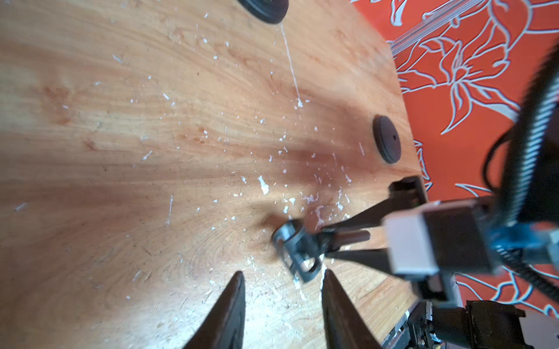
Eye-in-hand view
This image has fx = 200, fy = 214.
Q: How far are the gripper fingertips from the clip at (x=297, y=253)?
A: 102 millimetres.
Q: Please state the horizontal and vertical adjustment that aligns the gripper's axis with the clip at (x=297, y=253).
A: Right by 15 millimetres / down by 68 millimetres.
